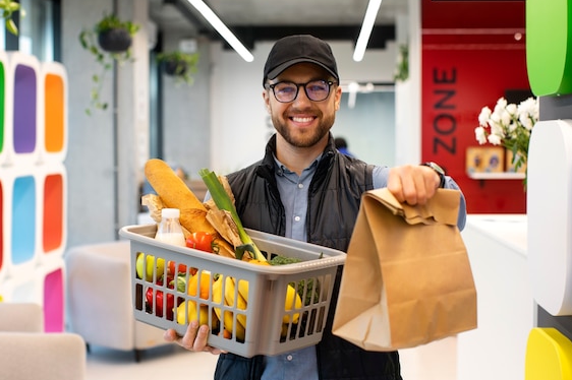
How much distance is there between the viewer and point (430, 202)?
1430mm

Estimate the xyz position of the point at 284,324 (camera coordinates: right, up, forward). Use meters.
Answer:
(0.00, -0.27, 1.52)

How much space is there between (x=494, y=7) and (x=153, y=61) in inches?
256

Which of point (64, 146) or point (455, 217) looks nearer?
point (455, 217)

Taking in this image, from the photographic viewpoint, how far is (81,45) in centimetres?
777

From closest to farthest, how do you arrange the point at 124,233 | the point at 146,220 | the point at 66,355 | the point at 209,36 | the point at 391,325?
the point at 391,325
the point at 124,233
the point at 66,355
the point at 146,220
the point at 209,36

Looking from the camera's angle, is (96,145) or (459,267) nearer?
(459,267)

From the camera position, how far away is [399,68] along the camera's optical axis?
9.53m

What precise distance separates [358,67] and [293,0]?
9.23ft

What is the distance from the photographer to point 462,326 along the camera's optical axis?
4.58ft

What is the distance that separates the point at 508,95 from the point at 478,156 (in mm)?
691

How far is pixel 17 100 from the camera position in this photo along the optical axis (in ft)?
15.2

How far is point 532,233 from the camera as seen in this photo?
6.39 feet

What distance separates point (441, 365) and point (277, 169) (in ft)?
13.6

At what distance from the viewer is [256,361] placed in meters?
1.86

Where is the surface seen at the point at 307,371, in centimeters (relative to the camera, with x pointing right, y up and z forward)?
(5, -43, 183)

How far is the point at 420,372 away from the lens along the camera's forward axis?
18.1ft

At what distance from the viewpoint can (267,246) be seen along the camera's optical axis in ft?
5.88

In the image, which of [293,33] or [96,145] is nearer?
[96,145]

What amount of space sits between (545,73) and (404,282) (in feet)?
2.49

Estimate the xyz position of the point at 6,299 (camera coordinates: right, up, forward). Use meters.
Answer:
(-1.53, -0.60, 4.23)

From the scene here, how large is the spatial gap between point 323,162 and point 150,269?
1.79 ft

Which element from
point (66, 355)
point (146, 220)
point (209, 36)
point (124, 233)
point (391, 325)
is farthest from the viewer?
point (209, 36)
